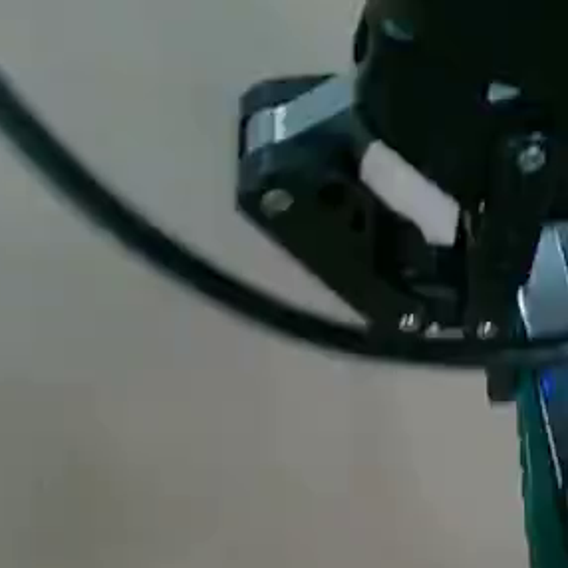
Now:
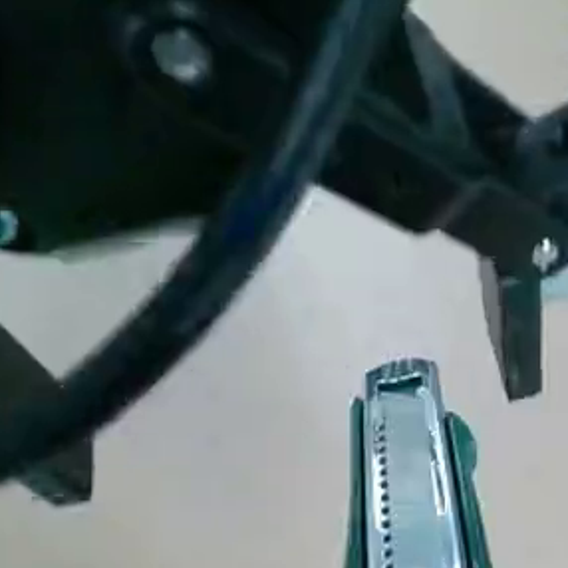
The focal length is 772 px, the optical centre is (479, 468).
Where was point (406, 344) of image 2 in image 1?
hidden
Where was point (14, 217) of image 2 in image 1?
moved
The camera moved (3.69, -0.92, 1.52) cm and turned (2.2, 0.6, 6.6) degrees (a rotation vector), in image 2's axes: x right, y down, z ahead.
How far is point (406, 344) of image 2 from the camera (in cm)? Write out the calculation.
Same point in image 1: hidden, so can't triangulate
Depth ≈ 56.3 cm
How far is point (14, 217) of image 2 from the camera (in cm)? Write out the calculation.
Same point in image 1: it moved, so can't triangulate
Depth ≈ 11.9 cm
